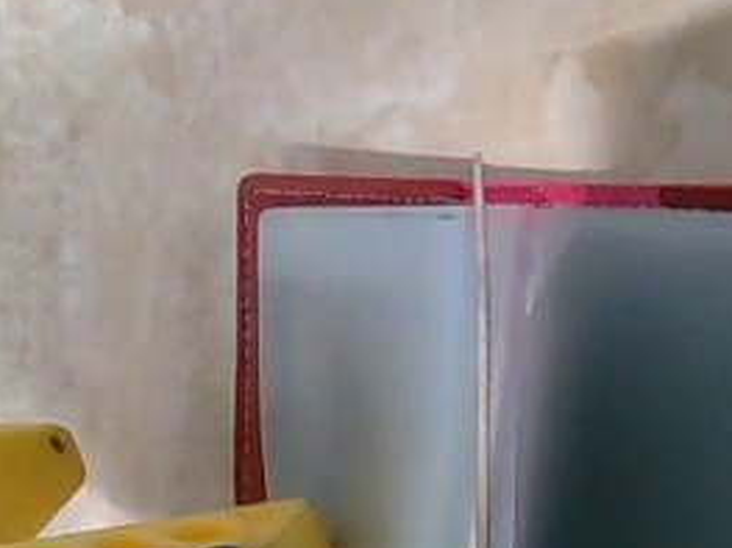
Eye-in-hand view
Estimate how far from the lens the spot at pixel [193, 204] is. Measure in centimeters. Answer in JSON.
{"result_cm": 24.8}
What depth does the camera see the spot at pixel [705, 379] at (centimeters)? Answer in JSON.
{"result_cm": 10.3}
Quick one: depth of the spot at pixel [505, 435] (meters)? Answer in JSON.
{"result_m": 0.131}
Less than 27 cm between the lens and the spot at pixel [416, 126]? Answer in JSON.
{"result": true}
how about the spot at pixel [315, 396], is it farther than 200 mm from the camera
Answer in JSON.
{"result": false}
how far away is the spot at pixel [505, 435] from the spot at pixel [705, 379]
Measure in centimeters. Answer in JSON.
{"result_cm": 3.3}
